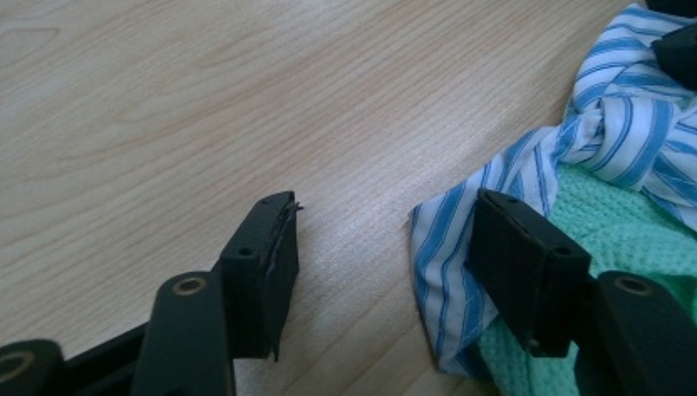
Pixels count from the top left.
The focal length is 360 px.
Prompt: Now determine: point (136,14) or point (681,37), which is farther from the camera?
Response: Point (136,14).

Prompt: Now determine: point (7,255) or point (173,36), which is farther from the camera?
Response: Point (173,36).

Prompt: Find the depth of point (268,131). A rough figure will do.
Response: 0.12 m.

